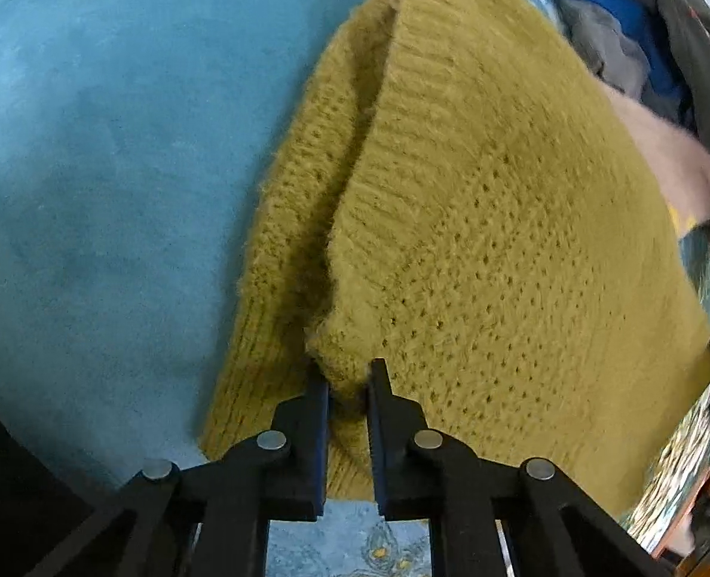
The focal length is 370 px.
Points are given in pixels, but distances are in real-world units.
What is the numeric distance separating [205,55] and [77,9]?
0.322ft

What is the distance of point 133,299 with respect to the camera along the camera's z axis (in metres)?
0.164

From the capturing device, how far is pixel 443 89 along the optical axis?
0.462 feet

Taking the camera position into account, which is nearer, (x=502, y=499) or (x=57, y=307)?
(x=502, y=499)

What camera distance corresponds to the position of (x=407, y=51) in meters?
0.133

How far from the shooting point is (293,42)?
0.180 meters

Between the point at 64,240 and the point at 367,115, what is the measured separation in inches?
6.48

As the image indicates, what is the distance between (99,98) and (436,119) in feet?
0.576

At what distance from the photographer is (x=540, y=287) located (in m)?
0.173

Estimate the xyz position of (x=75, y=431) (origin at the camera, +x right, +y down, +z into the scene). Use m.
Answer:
(-0.157, 0.084, 0.153)

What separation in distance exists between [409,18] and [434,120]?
0.051m

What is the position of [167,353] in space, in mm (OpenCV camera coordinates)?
(-97, 35, 172)

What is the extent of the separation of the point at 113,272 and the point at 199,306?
0.050 metres

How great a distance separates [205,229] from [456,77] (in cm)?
14.4

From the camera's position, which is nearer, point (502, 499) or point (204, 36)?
point (502, 499)

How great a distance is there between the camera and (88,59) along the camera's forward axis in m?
0.136

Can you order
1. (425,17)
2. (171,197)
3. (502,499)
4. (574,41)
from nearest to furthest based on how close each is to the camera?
(502,499)
(425,17)
(171,197)
(574,41)

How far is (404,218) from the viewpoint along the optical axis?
14.5 cm

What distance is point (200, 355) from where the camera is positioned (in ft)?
0.590

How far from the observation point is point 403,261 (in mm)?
147

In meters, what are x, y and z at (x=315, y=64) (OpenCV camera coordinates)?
(-0.022, -0.131, 0.187)

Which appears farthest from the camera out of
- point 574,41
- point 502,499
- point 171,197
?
point 574,41
